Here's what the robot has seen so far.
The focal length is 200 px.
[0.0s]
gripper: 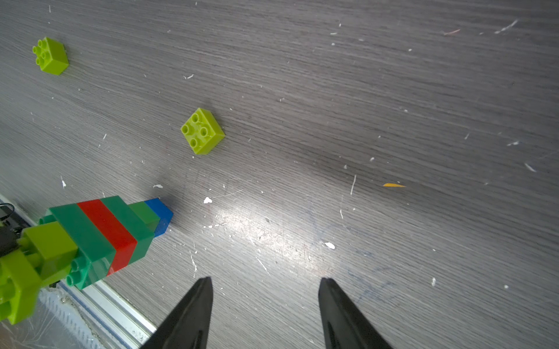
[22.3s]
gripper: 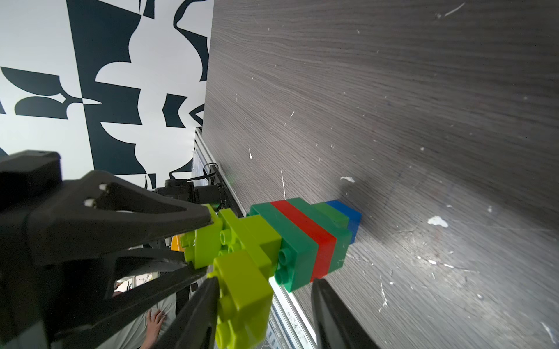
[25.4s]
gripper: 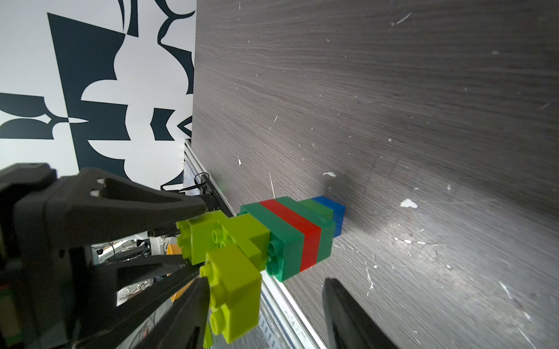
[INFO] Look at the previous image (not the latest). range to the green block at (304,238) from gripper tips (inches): 2.0
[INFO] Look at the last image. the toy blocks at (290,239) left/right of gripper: right
